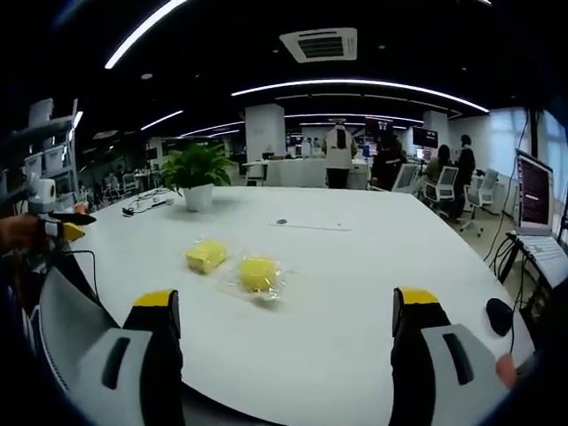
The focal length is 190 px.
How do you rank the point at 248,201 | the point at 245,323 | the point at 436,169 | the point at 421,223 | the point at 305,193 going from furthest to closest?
the point at 436,169 > the point at 305,193 > the point at 248,201 > the point at 421,223 > the point at 245,323

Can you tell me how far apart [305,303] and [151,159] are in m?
5.706

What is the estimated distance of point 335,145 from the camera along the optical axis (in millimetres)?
2476

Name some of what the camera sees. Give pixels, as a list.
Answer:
- laptop (537, 223)
- dark mouse (499, 316)

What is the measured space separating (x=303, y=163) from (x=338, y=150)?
146.1 centimetres

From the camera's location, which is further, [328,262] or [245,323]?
[328,262]

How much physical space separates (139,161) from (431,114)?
27.669ft

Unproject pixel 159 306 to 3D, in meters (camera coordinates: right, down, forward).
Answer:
(-0.066, 0.050, 0.071)

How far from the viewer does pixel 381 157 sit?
1852 millimetres

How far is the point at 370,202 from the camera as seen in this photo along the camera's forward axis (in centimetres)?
84.4

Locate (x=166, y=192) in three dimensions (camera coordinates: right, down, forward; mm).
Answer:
(-989, -150, 1321)

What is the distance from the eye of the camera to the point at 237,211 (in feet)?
2.663

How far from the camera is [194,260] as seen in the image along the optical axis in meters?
0.398

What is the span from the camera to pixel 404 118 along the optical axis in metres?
4.282

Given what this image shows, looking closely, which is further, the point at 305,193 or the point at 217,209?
the point at 305,193

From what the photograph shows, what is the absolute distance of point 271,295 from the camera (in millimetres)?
332

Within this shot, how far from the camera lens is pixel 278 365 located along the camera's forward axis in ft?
0.628

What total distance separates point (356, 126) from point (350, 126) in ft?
0.635
